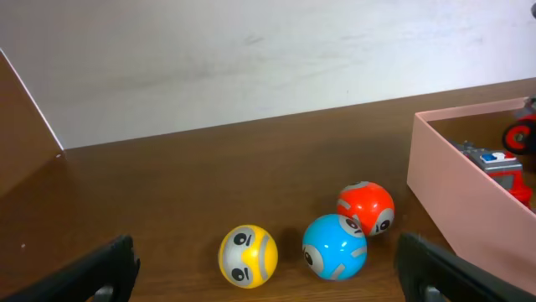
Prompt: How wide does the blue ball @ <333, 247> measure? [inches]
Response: 2.2

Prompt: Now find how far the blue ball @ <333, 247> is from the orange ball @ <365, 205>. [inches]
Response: 2.5

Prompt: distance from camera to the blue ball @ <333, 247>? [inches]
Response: 9.2

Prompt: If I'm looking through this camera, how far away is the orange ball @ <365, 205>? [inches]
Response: 10.7

